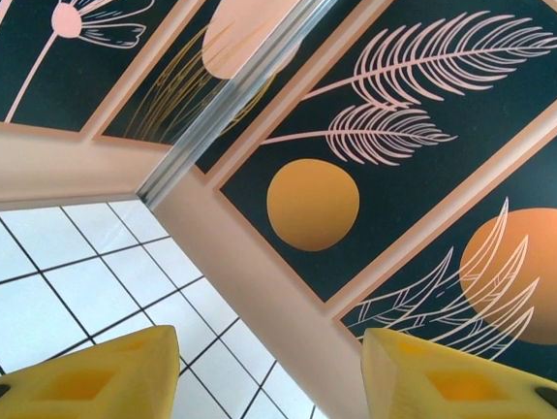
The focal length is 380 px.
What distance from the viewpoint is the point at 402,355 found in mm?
77

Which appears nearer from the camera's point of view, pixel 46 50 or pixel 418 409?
pixel 418 409

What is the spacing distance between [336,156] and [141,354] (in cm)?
67.3

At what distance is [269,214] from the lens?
766mm

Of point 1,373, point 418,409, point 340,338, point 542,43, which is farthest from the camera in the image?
point 340,338

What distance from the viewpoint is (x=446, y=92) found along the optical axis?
26.08 inches

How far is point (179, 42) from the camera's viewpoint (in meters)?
0.527

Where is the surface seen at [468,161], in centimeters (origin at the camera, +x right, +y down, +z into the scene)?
(32.5, -8.2, 66.3)

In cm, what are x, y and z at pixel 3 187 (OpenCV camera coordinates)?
(-35.7, -2.8, 48.0)

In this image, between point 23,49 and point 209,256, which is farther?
point 209,256

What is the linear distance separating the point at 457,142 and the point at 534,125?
0.116m

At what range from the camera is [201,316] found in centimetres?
61.9

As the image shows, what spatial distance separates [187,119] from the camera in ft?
2.365

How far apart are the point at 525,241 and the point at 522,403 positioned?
700mm

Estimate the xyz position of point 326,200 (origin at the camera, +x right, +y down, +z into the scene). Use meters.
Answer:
(0.092, -0.017, 0.734)

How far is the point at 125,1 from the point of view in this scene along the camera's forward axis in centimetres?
40.6

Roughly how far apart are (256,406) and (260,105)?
528 millimetres

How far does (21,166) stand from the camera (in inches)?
18.92

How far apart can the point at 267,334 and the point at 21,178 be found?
50.4 cm

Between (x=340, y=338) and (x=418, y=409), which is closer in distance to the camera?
(x=418, y=409)

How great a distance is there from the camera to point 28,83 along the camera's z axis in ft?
1.292

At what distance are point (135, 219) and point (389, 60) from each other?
21.03 inches

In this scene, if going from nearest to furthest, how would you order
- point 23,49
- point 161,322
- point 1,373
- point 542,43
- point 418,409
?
point 418,409, point 1,373, point 23,49, point 161,322, point 542,43
